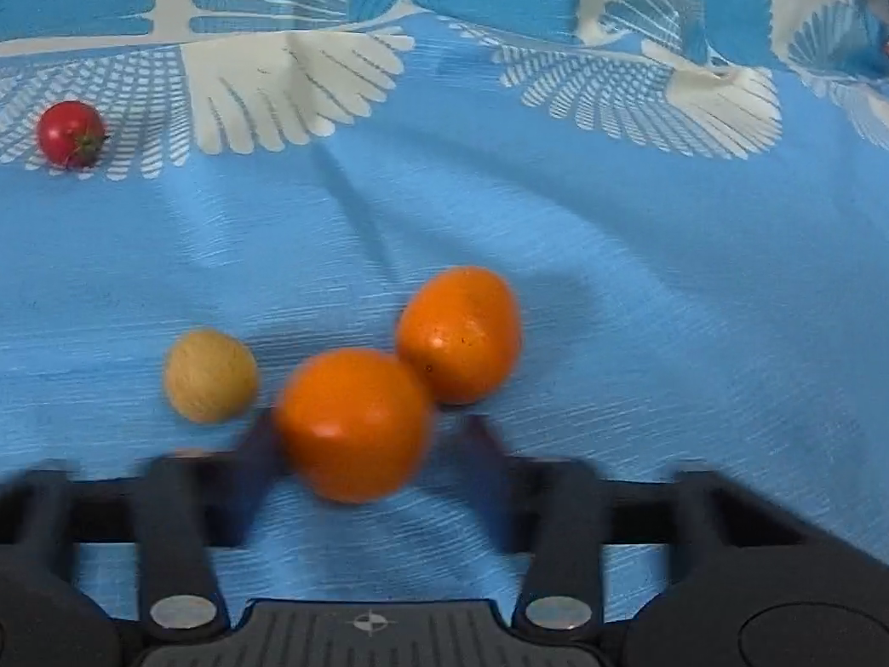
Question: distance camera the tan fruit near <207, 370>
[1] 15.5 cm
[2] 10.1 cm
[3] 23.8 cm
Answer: 1

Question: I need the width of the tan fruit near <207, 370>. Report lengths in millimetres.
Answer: 25 mm

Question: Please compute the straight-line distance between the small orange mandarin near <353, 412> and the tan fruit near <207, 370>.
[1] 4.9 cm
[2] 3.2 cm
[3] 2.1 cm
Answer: 1

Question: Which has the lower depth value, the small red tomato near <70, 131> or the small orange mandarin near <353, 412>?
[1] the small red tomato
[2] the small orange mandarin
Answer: 2

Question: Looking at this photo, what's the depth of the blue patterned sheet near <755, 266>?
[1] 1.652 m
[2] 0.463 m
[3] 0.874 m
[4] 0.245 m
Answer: 4

